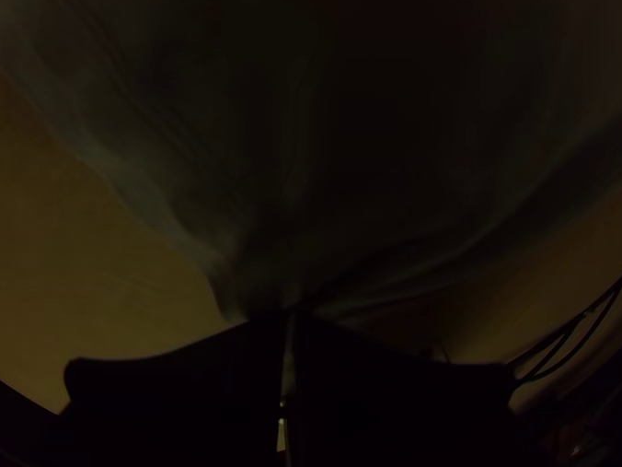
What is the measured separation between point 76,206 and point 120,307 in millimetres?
45

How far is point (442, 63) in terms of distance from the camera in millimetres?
62

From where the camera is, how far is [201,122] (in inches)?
2.51

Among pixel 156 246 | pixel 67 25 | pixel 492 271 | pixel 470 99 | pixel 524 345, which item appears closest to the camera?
pixel 67 25

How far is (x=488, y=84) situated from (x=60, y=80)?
0.104 m

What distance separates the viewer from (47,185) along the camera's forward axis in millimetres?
71

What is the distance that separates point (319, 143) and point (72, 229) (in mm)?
81

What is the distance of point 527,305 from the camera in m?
0.142

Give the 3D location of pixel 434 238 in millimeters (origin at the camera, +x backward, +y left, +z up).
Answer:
(-93, -38, -1)

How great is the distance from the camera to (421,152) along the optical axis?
0.248 feet

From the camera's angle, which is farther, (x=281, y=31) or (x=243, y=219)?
(x=243, y=219)

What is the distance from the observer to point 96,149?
0.063m

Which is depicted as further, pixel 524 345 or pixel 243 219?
pixel 524 345

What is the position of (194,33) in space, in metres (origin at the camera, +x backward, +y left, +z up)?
(-0.052, 0.023, 0.041)

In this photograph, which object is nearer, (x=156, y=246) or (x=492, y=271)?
(x=156, y=246)

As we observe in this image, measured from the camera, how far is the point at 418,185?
82 mm

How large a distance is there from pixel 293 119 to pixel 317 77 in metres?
0.011

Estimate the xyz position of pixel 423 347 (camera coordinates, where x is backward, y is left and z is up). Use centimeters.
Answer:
(-14.4, -5.6, -5.6)

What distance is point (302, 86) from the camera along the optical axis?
0.204ft

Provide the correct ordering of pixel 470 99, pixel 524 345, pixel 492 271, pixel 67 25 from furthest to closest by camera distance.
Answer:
pixel 524 345 > pixel 492 271 > pixel 470 99 > pixel 67 25

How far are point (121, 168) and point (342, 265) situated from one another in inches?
2.68

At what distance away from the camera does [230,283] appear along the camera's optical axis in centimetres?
9.4

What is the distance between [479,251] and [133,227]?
4.49 inches
